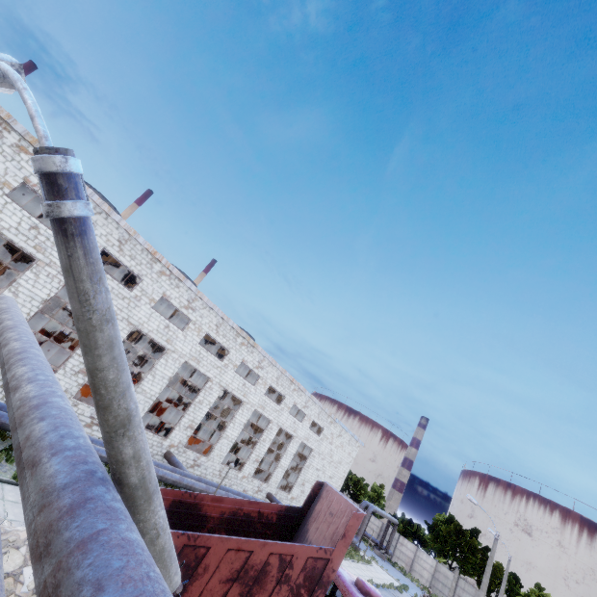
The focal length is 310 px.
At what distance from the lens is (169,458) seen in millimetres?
21818

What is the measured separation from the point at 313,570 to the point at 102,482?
8.87 m

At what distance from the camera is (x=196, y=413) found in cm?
2386

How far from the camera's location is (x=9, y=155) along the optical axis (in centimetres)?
1442

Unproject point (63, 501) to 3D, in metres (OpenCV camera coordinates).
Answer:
(-1.71, 1.47, 2.25)

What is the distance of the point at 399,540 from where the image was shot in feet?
160

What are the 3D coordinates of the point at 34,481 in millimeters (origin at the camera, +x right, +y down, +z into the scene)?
(-2146, 1490, 2509)

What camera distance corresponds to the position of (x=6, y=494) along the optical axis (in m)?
10.6

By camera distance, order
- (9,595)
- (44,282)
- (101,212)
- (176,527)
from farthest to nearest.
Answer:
(101,212) → (44,282) → (176,527) → (9,595)

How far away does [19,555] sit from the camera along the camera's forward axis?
7.43 meters

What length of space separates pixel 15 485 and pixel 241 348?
15917 mm

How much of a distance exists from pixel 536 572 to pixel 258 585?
114 m

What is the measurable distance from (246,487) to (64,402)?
98.7 ft

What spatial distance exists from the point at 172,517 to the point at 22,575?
3973 millimetres

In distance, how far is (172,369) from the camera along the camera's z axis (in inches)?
862

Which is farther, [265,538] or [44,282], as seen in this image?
[44,282]

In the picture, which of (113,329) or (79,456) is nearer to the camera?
(113,329)

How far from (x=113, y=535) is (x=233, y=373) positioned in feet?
80.7

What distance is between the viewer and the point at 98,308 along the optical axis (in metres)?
2.26

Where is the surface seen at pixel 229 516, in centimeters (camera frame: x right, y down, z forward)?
(-243, 767, 1090)

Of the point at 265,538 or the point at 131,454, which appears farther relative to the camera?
the point at 265,538

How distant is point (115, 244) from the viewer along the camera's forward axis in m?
18.1

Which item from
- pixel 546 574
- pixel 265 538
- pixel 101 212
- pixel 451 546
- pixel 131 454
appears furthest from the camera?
pixel 546 574
